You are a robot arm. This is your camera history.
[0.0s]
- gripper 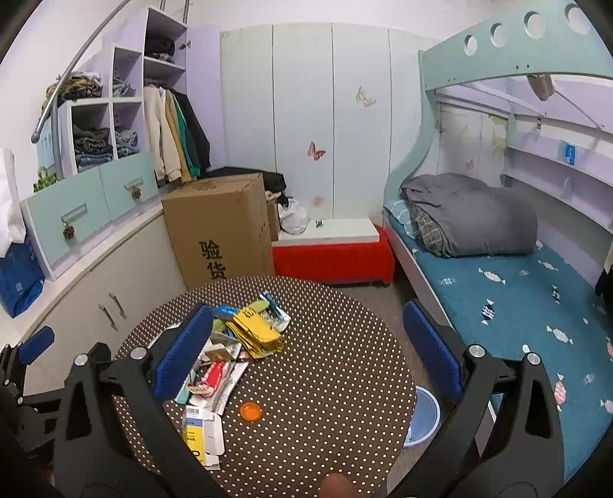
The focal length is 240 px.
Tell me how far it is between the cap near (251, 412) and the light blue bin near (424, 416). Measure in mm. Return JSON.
{"value_mm": 742}
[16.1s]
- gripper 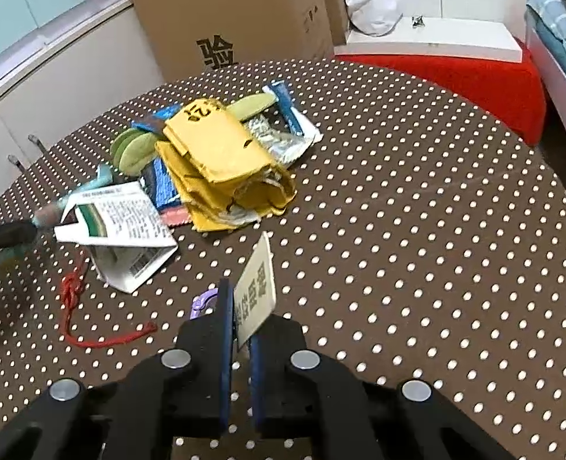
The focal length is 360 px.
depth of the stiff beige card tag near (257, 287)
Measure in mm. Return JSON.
{"value_mm": 92}
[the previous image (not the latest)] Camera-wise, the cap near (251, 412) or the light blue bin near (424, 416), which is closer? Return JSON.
{"value": "cap"}
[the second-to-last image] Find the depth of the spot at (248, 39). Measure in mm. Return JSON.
{"value_mm": 1170}
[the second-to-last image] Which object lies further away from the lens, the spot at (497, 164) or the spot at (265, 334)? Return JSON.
{"value": "spot at (497, 164)"}
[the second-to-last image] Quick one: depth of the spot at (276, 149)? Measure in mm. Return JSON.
{"value_mm": 1538}
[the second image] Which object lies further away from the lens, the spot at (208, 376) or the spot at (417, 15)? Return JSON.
{"value": "spot at (417, 15)"}
